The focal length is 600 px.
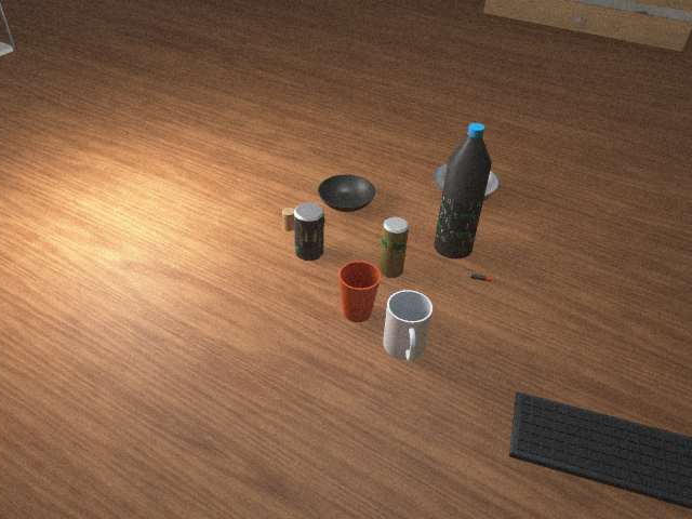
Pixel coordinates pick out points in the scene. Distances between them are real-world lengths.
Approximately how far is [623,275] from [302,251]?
709 millimetres

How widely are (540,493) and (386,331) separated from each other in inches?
14.61

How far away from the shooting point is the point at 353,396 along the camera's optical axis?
1.084m

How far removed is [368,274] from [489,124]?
87.1cm

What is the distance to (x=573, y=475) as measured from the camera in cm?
98.5

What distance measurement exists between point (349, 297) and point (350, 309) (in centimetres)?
3.6

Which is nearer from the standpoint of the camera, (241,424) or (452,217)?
(241,424)

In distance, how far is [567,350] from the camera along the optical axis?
1.185 meters

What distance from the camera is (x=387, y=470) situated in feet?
3.207

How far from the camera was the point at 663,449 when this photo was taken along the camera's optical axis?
1015mm

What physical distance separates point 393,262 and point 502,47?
4.585 feet

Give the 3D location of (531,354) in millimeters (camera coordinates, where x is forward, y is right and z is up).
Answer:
(1175, 356, -182)

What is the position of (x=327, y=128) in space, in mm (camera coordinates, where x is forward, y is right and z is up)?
(1814, -57, 398)

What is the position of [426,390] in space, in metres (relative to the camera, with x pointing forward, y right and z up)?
(1.100, 0.146, -0.239)

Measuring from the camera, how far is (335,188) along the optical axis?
1.550m

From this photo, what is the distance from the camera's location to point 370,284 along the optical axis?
1220 mm

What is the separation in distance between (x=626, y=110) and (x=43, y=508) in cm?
190.6

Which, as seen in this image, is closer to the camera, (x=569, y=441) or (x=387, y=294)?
(x=569, y=441)

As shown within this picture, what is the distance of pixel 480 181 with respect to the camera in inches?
48.97

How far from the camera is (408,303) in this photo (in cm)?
116.3
